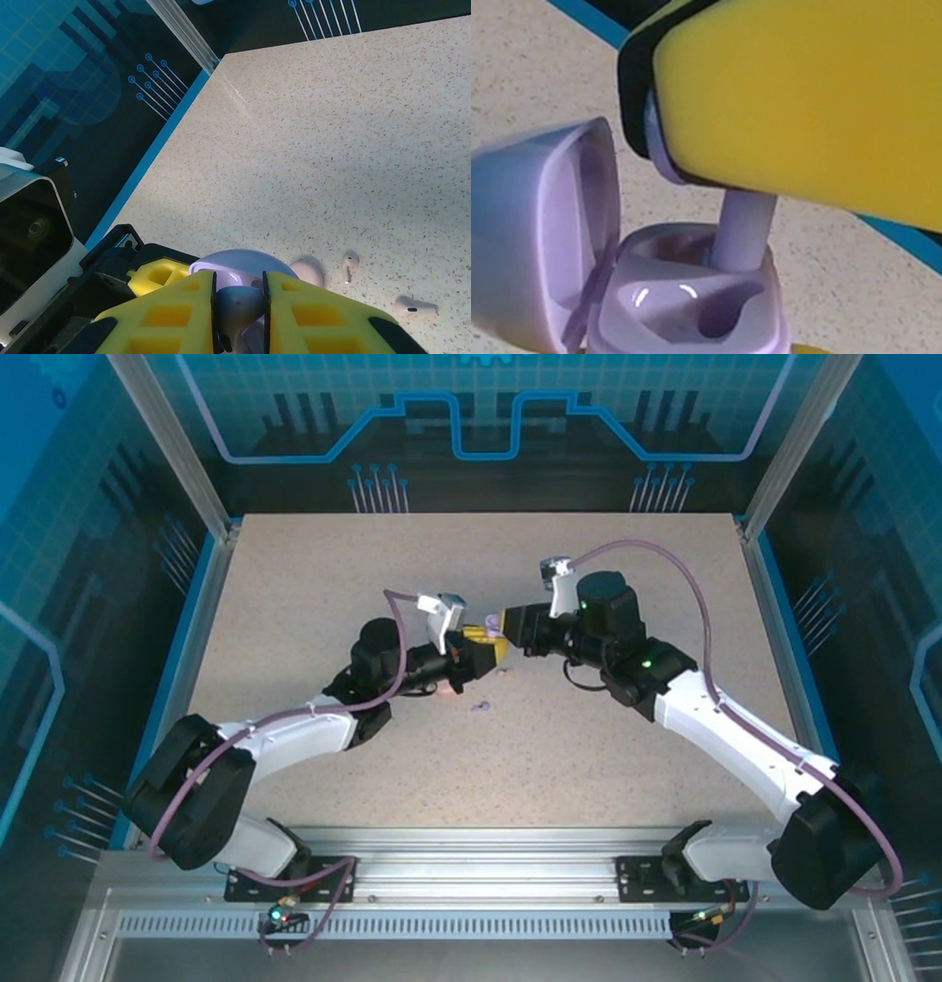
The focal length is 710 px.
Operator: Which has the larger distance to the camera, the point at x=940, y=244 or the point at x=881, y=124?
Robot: the point at x=940, y=244
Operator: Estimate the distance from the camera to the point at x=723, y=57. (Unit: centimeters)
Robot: about 7.1 centimetres
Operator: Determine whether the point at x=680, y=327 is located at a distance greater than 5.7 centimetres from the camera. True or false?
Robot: true
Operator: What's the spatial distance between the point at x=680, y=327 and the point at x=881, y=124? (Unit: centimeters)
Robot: about 3.0 centimetres
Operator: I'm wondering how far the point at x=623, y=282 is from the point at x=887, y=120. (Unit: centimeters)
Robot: about 3.2 centimetres
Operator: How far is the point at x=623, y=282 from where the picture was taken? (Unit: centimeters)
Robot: about 7.6 centimetres
